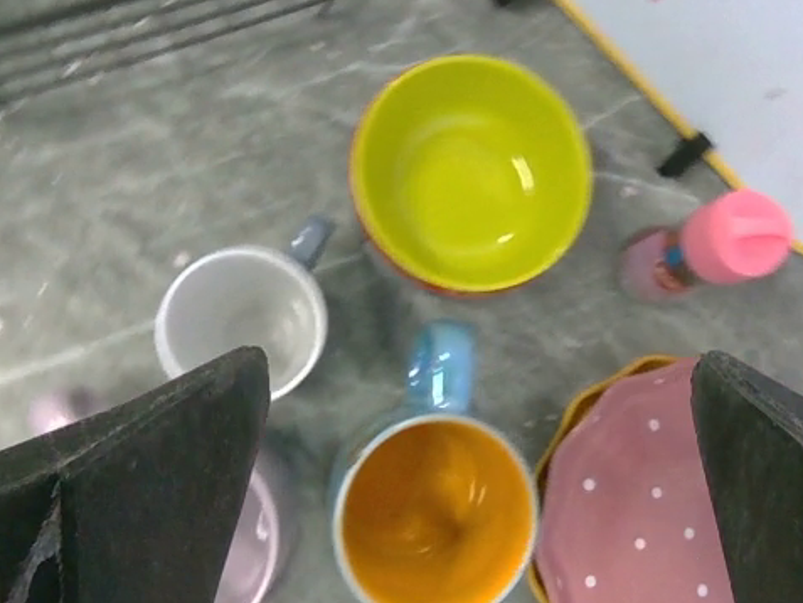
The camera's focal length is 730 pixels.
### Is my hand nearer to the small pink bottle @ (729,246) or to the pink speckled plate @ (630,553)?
The hand is nearer to either the small pink bottle @ (729,246) or the pink speckled plate @ (630,553), and that one is the small pink bottle.

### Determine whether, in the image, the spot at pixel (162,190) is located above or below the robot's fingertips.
The spot at pixel (162,190) appears above the robot's fingertips in the image.

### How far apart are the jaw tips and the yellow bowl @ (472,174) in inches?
The distance from the fingertips to the yellow bowl @ (472,174) is 10.1 in.

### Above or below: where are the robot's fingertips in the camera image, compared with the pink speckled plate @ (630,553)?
The robot's fingertips appear above the pink speckled plate @ (630,553) in the camera image.

